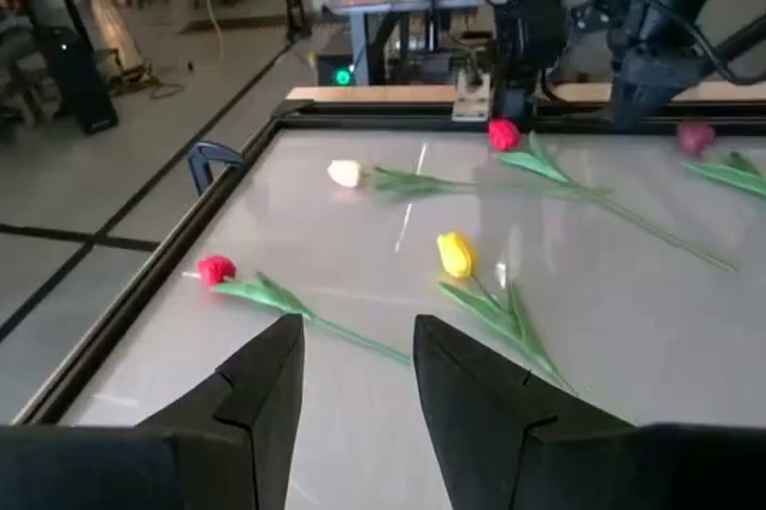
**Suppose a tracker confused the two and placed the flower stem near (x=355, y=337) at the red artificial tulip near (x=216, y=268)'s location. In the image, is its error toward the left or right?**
left

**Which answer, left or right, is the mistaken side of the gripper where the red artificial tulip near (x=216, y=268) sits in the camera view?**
right

